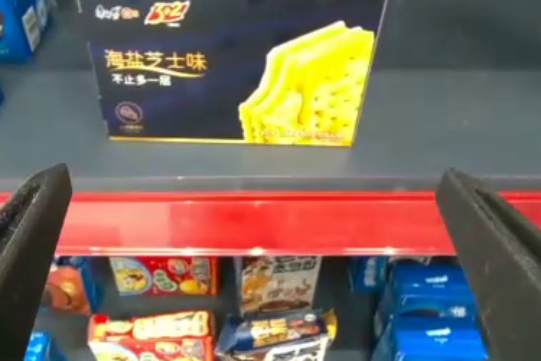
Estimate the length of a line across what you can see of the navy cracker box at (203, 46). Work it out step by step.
Physical size ≈ 16.3 cm
Endpoints: (88, 43), (373, 52)
Size in pixels = √((373 − 88)² + (52 − 43)²) = 285 px
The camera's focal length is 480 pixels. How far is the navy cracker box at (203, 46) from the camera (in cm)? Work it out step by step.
Distance from the camera = focal length × physical size ÷ size in pixels = 480 × 16.3 ÷ 285 = 27.5 cm
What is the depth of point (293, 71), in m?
0.28
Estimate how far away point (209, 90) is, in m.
0.29
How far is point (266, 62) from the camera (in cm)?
27.5
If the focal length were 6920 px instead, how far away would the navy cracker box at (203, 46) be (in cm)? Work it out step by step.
Distance from the camera = focal length × physical size ÷ size in pixels = 6920 × 16.3 ÷ 285 = 395.8 cm
